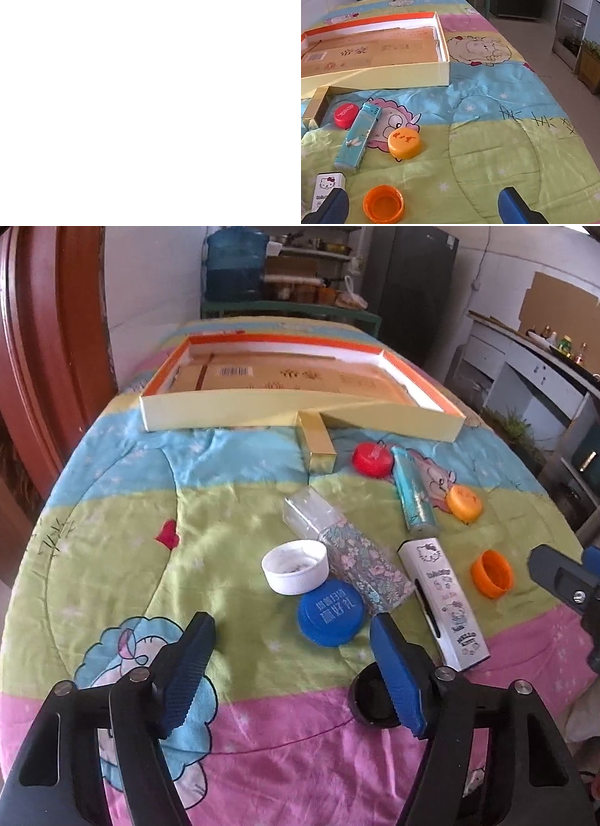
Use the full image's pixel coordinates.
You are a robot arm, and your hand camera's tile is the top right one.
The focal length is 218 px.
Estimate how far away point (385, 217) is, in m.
0.152
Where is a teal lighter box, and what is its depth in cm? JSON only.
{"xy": [358, 136], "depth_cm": 20.1}
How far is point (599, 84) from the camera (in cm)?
98.8
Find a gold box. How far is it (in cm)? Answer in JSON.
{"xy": [317, 108], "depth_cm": 22.7}
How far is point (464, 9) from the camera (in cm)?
52.9
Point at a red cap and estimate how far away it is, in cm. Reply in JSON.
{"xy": [346, 115], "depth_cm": 22.2}
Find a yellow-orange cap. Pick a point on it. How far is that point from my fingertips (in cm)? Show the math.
Where the fingertips would meet: at (427, 190), depth ≈ 12.9 cm
Yellow-orange cap: at (405, 144), depth ≈ 19.1 cm
Forward = object depth − fingertip depth = 19.1 − 12.9 = 6.2 cm
Right of the fingertips ≈ -1.9 cm
Down from the fingertips ≈ -2.4 cm
Distance = √(forward² + right² + down²) = √(6.2² + (-1.9)² + (-2.4)²) = 6.9 cm
